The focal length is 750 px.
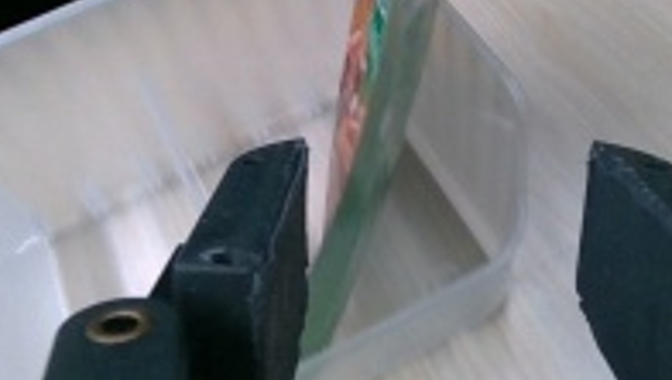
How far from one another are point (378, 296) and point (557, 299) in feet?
0.214

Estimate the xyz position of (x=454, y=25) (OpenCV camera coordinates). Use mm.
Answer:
(38, -52, 233)

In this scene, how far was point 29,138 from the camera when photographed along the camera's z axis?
11.44 inches

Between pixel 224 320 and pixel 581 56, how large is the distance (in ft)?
0.957

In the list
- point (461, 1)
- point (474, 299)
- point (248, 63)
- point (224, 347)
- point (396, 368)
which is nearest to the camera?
point (224, 347)

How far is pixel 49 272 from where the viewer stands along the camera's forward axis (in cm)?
31.7

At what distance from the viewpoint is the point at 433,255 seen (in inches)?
11.33

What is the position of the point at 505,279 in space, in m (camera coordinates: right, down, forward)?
(0.055, 0.028, 0.238)

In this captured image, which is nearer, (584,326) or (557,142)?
(584,326)

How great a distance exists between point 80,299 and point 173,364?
0.259m

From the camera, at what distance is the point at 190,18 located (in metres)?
0.285

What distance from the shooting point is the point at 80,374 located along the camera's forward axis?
0.064m

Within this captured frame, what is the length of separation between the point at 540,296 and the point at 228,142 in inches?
5.83

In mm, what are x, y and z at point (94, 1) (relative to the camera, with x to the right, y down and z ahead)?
(-86, -68, 267)

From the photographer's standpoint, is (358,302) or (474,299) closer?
(474,299)

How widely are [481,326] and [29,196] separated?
187 millimetres

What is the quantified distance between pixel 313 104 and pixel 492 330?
13.1cm

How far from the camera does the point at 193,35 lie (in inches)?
11.40

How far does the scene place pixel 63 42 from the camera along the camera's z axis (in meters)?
0.271

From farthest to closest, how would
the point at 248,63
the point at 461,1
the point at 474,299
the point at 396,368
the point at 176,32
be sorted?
the point at 461,1 → the point at 248,63 → the point at 176,32 → the point at 396,368 → the point at 474,299

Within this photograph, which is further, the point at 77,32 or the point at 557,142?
the point at 557,142

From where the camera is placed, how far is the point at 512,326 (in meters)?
0.264

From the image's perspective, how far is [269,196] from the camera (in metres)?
0.088
